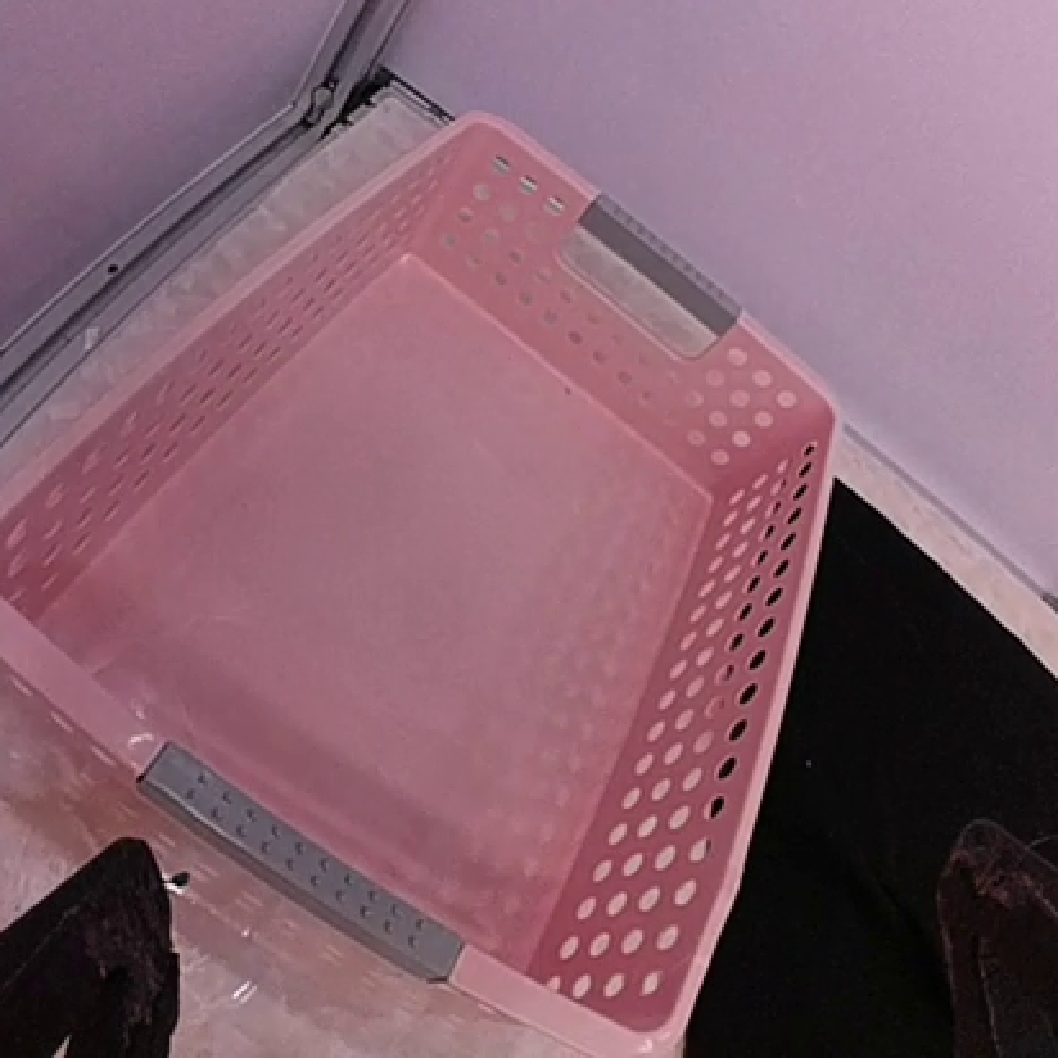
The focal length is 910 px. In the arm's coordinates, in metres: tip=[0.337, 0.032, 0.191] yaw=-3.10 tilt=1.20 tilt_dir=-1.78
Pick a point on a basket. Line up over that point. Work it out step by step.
Basket: pixel (745, 599)
Where the gripper would land: (213, 973)
Error right in the image ≈ 0.168 m
Error up in the image ≈ 0.144 m
Image right, in the arm's axes = (cos(yaw), sin(yaw)) = (cos(-3.10), sin(-3.10)) = (-0.999, -0.042)
Image up, in the arm's axes = (-sin(yaw), cos(yaw)) = (0.042, -0.999)
Move = error right × image right + error up × image up = 0.168 × (-0.999, -0.042) + 0.144 × (0.042, -0.999) = (-0.162, -0.151) m
Target = tip + move = (0.337, 0.032) + (-0.162, -0.151) = (0.175, -0.119) m
Length of the move = √((-0.162)² + (-0.151)²) = 0.221 m
Lined up before the move (within 0.02 m)? 0.221 ≥ 0.02, so no
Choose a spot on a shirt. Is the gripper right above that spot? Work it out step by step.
Shirt: pixel (928, 722)
Where the gripper would land: (213, 973)
Error right in the image ≈ 0.344 m
Error up in the image ≈ 0.134 m
Image right, in the arm's axes = (cos(yaw), sin(yaw)) = (cos(-3.10), sin(-3.10)) = (-0.999, -0.042)
Image up, in the arm's axes = (-sin(yaw), cos(yaw)) = (0.042, -0.999)
Move = error right × image right + error up × image up = 0.344 × (-0.999, -0.042) + 0.134 × (0.042, -0.999) = (-0.338, -0.148) m
Target = tip + move = (0.337, 0.032) + (-0.338, -0.148) = (-0.001, -0.116) m
Length of the move = √((-0.338)² + (-0.148)²) = 0.369 m
Lined up (within 0.02 m)? 0.369 ≥ 0.02, so no
